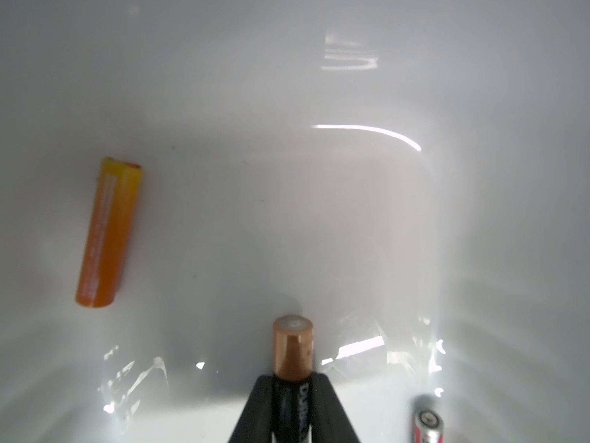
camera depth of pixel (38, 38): 6.7 cm
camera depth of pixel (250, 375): 8.9 cm
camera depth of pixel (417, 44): 7.5 cm
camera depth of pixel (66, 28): 6.7 cm
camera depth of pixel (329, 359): 9.2 cm
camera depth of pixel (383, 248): 8.6 cm
